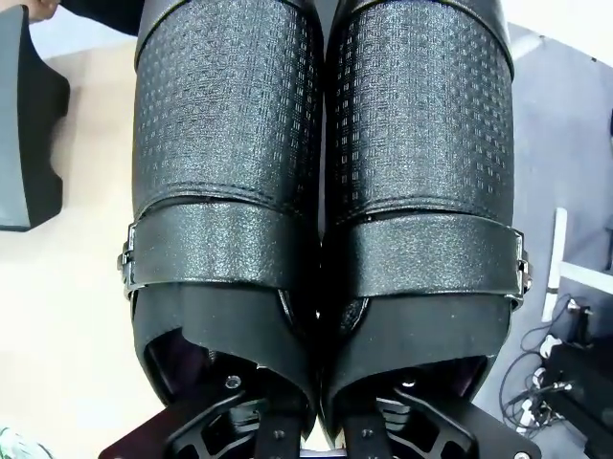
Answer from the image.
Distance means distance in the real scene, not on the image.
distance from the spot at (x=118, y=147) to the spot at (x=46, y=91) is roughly 11.8 cm
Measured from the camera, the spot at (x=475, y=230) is 8.5 cm away.
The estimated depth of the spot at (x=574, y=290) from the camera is 116.1 cm.
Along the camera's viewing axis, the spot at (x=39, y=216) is 29.8 cm out.
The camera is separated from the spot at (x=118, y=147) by 33.0 cm.
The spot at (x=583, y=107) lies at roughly 108.7 cm from the camera.
